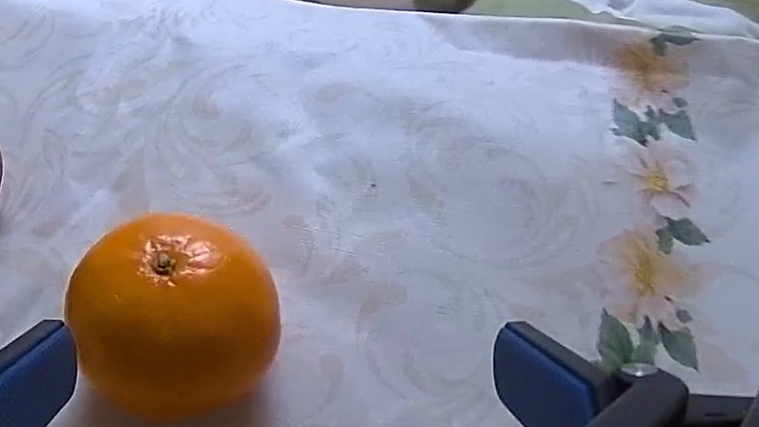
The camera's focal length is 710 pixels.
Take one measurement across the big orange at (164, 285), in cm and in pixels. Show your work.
Real span ≈ 5.4 cm
Opposite edges: (144, 216), (203, 413)
Apparent span = sqrt((203 - 144)^2 + (413 - 216)^2) = 206 px
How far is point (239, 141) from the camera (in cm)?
25.1
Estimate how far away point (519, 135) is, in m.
0.245
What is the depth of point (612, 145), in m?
0.240
